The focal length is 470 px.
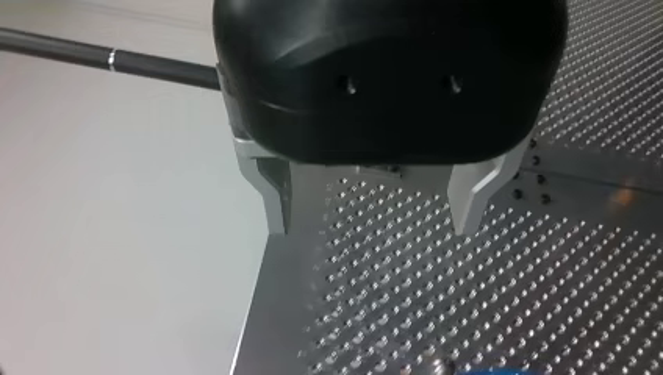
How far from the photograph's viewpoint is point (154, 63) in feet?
2.05

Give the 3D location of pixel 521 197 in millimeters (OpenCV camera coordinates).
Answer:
(203, -5, 523)

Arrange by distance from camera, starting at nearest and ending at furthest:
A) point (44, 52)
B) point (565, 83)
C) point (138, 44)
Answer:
point (44, 52)
point (565, 83)
point (138, 44)

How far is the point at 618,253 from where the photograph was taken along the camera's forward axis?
19.50 inches

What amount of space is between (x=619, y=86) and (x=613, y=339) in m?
0.44

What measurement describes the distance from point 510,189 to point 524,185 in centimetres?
2.1

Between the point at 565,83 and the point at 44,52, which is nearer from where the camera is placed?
the point at 44,52

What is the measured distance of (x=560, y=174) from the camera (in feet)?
1.83

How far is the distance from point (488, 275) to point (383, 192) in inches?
5.22

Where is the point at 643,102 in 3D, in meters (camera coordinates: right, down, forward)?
(0.439, -0.143, 0.682)

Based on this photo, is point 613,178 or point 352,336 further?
point 613,178

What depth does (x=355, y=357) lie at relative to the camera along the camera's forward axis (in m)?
0.38

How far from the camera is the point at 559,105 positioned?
647mm

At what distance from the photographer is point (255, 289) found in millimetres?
406

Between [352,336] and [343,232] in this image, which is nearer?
[352,336]

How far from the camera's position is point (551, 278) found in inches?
18.04

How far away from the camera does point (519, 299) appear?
0.44 m

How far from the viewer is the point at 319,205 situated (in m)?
0.48

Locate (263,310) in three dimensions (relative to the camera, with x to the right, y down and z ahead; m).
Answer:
(-0.061, 0.090, 0.395)

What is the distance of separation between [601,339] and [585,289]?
0.165ft

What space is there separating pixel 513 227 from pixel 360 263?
0.17 m

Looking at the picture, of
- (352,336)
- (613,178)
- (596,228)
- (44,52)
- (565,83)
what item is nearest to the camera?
(352,336)

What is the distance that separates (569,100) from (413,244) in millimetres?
364
